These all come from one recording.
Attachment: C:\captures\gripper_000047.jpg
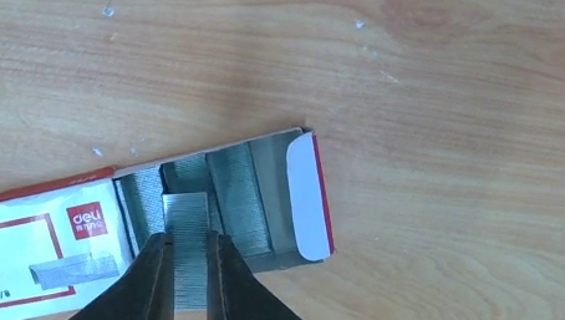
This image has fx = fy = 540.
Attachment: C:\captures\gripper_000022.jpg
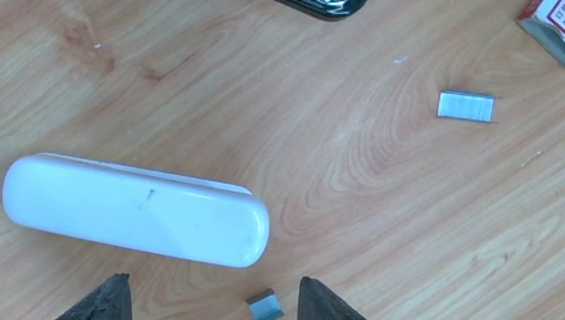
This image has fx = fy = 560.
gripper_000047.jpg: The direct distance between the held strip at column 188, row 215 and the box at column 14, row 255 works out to 5.4 cm.
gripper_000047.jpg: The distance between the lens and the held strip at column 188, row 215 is 14.7 cm.
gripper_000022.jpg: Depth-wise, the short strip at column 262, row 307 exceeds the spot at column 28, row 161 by 6.1 cm.
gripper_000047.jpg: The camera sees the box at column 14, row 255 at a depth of 14.5 cm.
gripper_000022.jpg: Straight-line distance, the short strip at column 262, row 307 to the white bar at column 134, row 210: 9.3 cm.
